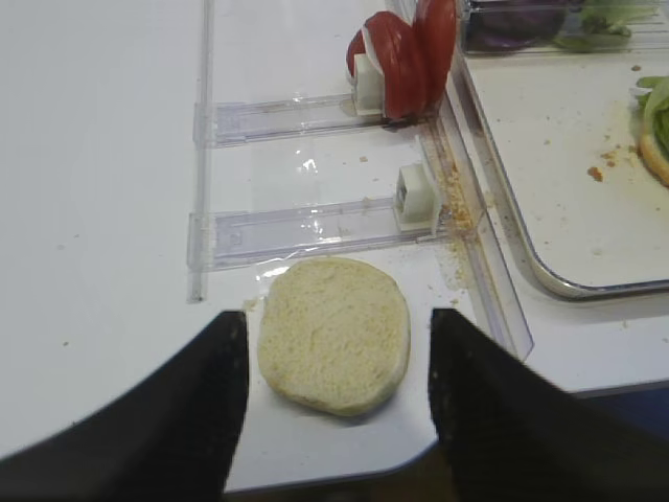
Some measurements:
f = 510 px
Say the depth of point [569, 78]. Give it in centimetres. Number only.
44
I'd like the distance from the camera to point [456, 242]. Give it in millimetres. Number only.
357
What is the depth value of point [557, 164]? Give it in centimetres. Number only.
39
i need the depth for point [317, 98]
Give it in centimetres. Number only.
44
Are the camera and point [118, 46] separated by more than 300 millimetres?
yes
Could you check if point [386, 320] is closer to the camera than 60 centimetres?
yes
